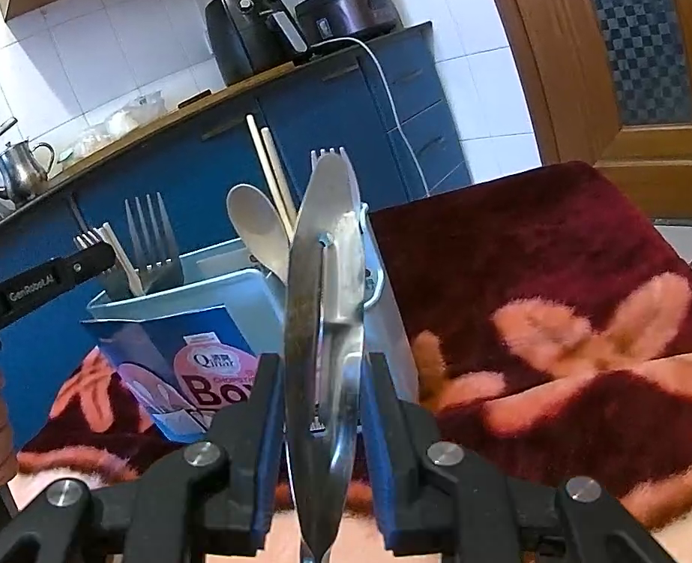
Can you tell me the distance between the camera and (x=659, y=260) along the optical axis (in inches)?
10.81

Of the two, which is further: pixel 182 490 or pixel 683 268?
pixel 683 268

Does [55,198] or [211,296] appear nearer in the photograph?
[211,296]

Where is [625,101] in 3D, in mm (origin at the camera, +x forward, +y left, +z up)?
(1122, -853, 520)

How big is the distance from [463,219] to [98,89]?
118.5 centimetres

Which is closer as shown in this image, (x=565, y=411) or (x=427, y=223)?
(x=565, y=411)

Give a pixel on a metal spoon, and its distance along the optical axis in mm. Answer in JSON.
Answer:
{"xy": [323, 493], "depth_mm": 101}

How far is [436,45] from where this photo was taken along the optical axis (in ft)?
4.59

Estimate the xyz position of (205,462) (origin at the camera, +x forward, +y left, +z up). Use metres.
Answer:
(0.076, 0.025, -0.033)

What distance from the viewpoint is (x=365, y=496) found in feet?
0.71

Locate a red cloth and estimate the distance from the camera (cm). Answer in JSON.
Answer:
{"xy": [581, 301], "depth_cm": 27.8}

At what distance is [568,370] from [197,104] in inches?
32.91

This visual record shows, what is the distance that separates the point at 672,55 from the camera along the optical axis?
0.94 metres

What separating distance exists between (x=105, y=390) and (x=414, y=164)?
1.17m

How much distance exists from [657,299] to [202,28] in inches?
60.71

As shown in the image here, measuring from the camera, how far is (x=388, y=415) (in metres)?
0.09

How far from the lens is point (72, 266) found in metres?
0.20

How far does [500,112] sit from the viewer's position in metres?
1.42

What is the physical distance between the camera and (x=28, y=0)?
84.5cm
